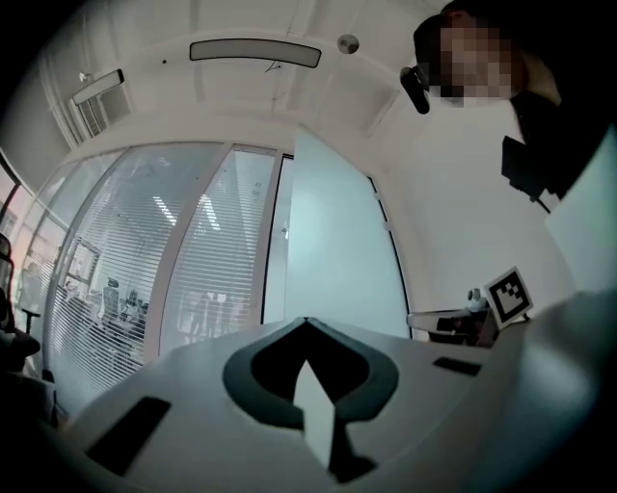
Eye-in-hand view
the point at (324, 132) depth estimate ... 1500 mm
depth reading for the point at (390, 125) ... 1430 mm
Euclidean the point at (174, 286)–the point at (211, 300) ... 189 mm
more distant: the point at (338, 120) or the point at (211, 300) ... the point at (338, 120)
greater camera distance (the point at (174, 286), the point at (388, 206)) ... the point at (388, 206)
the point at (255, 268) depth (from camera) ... 637 mm
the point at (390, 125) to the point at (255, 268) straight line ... 2288 mm
